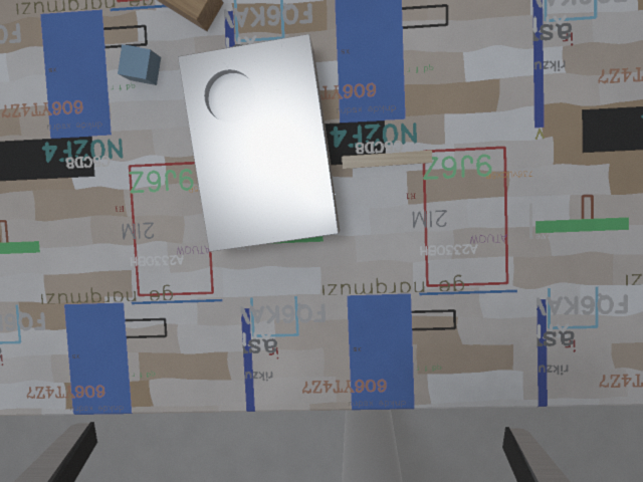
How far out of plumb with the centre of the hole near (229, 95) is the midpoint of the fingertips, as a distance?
around 148 millimetres
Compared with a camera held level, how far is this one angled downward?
around 84°
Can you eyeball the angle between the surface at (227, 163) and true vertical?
around 90°
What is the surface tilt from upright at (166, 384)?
around 90°
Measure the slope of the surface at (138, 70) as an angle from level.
around 0°
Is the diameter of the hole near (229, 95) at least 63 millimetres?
no
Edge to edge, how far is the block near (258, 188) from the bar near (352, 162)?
around 9 millimetres
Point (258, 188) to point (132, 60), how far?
around 140 millimetres
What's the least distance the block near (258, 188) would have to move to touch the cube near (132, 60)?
around 28 millimetres
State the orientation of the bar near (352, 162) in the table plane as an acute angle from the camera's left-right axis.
around 4°
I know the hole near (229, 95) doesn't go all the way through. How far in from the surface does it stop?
around 12 millimetres
